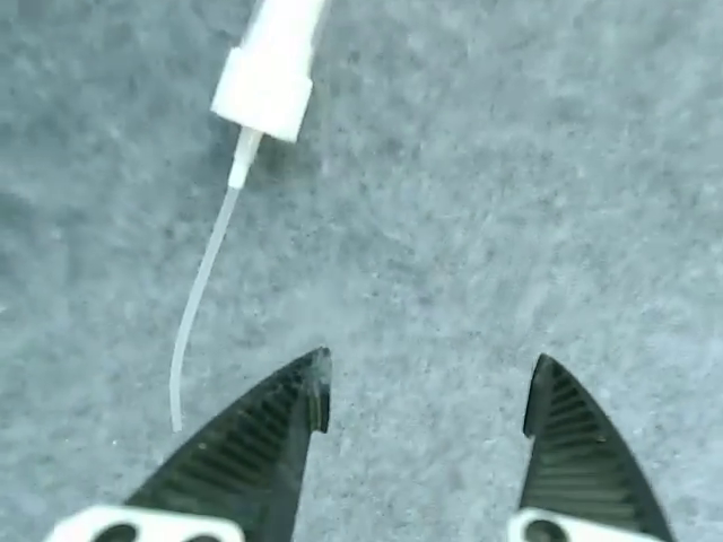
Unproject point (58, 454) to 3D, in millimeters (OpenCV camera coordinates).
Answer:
(-108, 63, 174)

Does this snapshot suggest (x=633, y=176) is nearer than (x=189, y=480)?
No

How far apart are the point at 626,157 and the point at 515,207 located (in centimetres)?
3.4

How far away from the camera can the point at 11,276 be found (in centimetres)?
15.7

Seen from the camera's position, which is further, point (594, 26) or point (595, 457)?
point (594, 26)

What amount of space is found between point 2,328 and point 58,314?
0.019m

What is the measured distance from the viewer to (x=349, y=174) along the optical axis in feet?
0.492

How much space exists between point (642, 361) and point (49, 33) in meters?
0.204

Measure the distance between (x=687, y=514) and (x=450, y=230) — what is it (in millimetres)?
141

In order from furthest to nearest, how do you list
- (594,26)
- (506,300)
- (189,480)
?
(506,300)
(594,26)
(189,480)

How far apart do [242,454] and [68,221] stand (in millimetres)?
103

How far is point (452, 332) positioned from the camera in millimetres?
164

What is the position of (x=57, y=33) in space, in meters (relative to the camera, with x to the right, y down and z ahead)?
(-0.087, -0.065, 0.139)

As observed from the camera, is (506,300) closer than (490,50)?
No

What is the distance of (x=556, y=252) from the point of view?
0.516 feet

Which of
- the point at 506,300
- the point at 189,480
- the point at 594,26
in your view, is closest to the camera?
the point at 189,480

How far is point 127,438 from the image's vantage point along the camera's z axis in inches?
6.79

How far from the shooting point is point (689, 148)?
14.9 centimetres

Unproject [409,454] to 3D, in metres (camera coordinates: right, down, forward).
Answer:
(0.012, 0.064, 0.177)

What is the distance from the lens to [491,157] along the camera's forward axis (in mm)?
149

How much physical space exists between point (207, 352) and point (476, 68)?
0.119 meters

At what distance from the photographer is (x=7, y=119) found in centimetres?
14.5

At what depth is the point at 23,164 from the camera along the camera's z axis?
0.148m
